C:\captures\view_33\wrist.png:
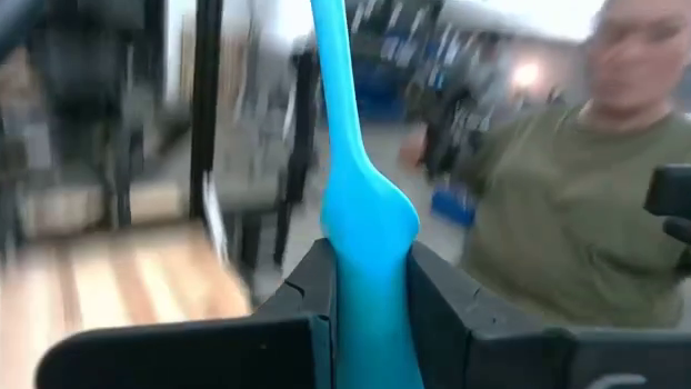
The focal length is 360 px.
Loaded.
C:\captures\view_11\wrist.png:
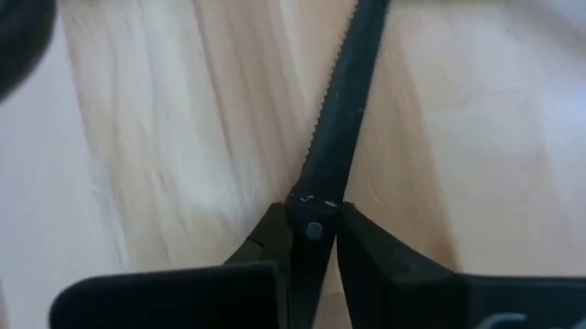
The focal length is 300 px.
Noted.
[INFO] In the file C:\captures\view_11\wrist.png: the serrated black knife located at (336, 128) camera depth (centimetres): 10.7
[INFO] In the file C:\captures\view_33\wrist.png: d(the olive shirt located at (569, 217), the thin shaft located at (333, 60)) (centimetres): 66.2
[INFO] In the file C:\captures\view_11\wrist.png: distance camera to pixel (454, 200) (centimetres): 11.2
